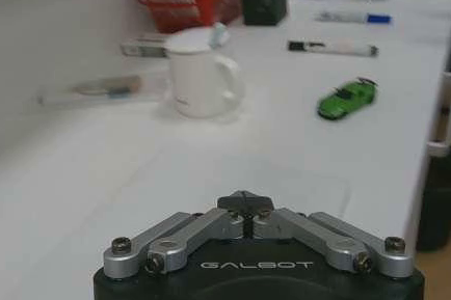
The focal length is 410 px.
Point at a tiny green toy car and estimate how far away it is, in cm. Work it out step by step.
Pixel: (356, 93)
Endpoints: (341, 87), (353, 111)
Span in the image = sqrt((353 - 341)**2 + (111 - 87)**2) = 27 px
True span ~ 3.4 cm
Depth = focal length * true span / span in the image = 410 * 3.4 / 27 = 51.6 cm
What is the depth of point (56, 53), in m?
0.697
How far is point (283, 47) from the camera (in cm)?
71.2
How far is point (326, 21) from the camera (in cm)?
79.3
